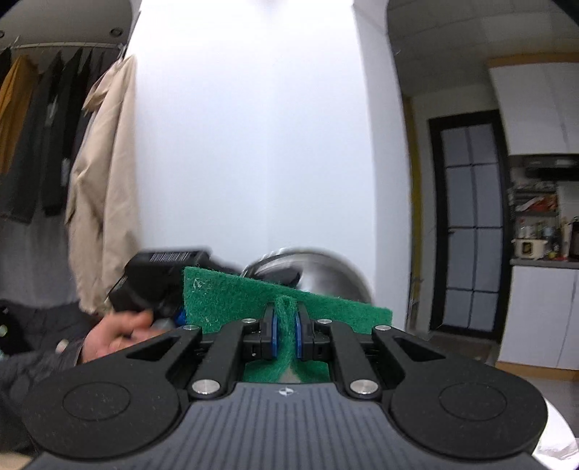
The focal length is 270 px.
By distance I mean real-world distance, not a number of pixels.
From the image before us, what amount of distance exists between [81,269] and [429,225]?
2343 millimetres

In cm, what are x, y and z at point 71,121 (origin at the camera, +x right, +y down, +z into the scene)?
(-119.7, -69.4, 101.9)

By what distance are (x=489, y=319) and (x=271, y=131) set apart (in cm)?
214.9

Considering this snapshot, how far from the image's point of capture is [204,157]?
0.841 meters

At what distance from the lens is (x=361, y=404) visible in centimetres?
5.0

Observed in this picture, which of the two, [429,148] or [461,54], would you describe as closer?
[461,54]

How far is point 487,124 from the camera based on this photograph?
159.9 centimetres

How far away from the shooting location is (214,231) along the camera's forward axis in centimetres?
89.1

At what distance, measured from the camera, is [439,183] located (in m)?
1.992

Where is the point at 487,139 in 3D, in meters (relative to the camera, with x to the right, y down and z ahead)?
(1.661, -0.882, 1.624)

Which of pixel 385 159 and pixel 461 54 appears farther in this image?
pixel 461 54

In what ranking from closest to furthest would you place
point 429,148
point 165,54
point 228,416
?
point 228,416 → point 165,54 → point 429,148

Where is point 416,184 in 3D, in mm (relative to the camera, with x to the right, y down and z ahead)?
(1123, -527, 2090)

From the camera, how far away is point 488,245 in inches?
67.73

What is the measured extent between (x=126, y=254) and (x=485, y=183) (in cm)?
235.4

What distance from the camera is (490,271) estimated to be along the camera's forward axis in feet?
5.595

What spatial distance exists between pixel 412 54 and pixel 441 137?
796 millimetres

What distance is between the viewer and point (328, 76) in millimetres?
750

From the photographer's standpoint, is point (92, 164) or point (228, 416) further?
point (92, 164)

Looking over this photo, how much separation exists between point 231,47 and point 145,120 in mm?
474

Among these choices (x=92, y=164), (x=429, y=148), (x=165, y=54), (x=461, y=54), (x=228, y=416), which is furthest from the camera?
(x=429, y=148)

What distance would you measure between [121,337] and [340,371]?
22.1cm

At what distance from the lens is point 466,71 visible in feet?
4.727
